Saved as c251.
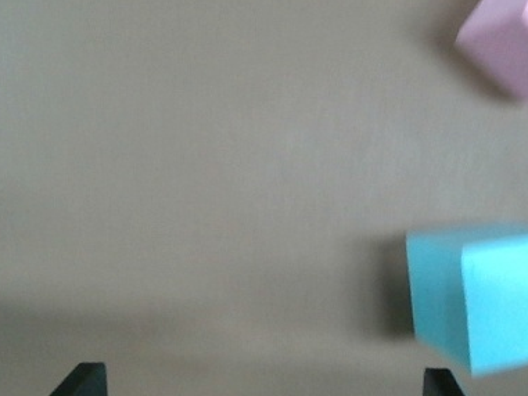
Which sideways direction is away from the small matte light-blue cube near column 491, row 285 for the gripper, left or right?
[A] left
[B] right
A
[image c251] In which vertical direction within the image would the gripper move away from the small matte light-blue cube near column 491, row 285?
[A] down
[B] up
A
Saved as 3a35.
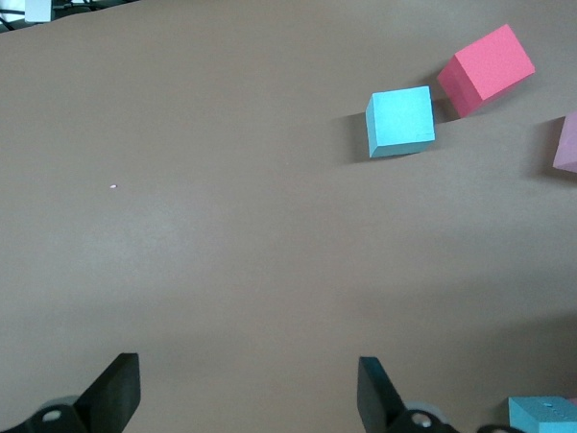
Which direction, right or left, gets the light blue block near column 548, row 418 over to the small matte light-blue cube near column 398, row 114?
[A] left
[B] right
A
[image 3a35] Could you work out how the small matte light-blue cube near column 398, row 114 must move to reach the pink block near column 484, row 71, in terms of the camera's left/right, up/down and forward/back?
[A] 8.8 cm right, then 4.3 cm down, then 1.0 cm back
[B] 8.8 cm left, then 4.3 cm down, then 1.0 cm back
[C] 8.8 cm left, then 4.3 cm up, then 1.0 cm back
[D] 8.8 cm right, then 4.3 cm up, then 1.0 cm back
D
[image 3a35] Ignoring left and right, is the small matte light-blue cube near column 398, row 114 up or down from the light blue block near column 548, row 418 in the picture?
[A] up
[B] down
A
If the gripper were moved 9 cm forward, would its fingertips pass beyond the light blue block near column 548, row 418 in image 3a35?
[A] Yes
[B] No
B
